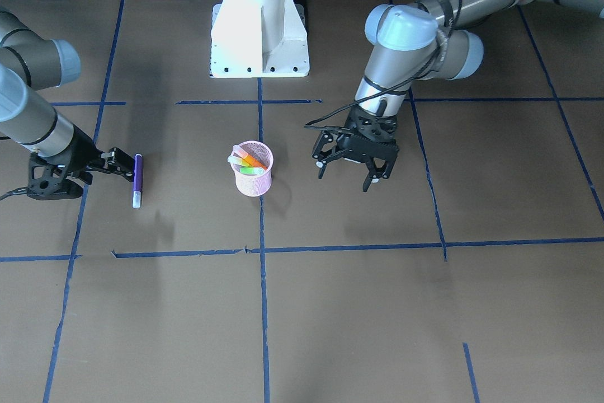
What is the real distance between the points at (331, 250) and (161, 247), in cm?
36.6
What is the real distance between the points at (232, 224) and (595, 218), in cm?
84.1
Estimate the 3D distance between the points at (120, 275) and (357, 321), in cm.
49.6
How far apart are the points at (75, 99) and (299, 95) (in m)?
0.567
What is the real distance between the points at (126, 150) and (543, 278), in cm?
98.6
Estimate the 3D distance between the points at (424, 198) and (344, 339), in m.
0.378
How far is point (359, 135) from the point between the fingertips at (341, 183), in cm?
13.6
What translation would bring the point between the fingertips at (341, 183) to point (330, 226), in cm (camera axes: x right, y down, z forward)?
-1.1, 9.2, 10.4
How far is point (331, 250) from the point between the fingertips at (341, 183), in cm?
16.2
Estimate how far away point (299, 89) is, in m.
1.019
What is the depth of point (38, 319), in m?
0.760
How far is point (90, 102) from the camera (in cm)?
97.2
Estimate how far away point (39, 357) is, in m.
0.728
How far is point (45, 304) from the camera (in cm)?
77.3
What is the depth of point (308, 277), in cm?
81.4
